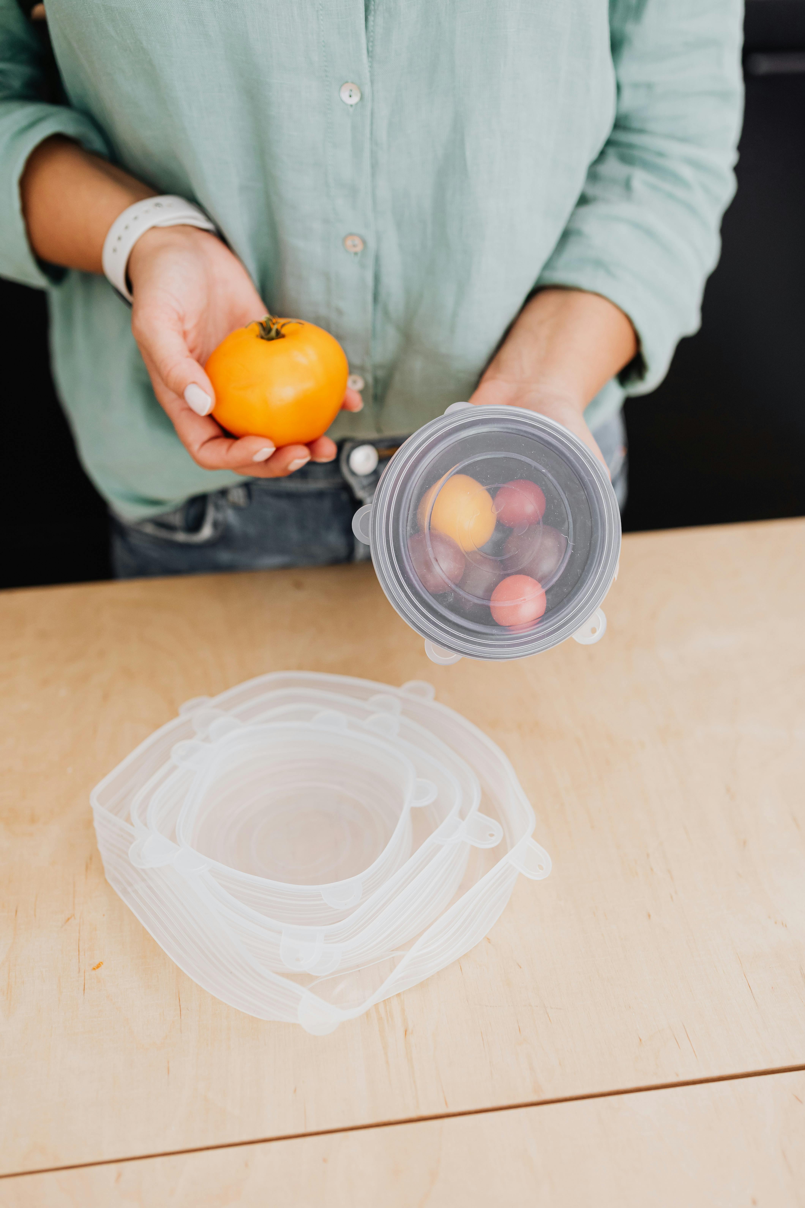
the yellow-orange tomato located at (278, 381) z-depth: 60.3 cm
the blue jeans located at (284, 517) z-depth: 76.9 cm
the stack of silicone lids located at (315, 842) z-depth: 58.3 cm
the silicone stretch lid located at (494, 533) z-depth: 55.7 cm
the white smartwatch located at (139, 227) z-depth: 62.6 cm
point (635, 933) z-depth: 56.1 cm
